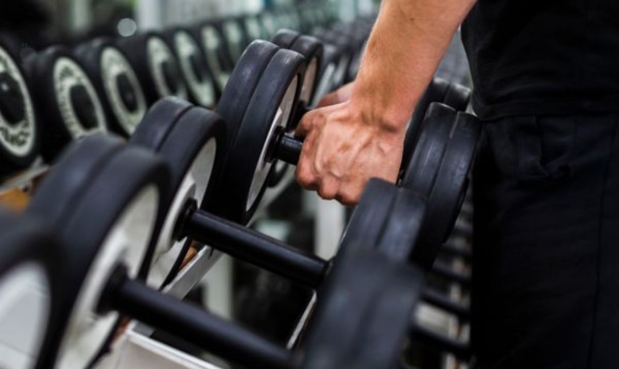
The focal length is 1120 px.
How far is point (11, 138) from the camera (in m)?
1.479
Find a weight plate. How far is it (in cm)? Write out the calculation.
Location: (185, 183)
Edge pixels: (158, 287), (204, 109)
Size in the image = √((204 − 158)² + (287 − 109)²) = 184 px
True size ≈ 16.4 cm
Distance = focal length × true size / size in the image = 1120 × 16.4 / 184 = 99.8 cm
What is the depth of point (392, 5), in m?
1.076
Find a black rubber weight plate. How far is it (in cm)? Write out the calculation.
Location: (185, 157)
Edge pixels: (170, 281), (199, 107)
Size in the image = √((199 − 170)² + (281 − 107)²) = 176 px
True size ≈ 15.1 cm
Distance = focal length × true size / size in the image = 1120 × 15.1 / 176 = 96.1 cm
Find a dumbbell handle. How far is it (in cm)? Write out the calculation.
Location: (252, 247)
Edge pixels: (182, 217), (324, 275)
Size in the image = √((324 − 182)² + (275 − 217)²) = 153 px
True size ≈ 14.2 cm
Distance = focal length × true size / size in the image = 1120 × 14.2 / 153 = 103.9 cm
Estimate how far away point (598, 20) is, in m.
1.119
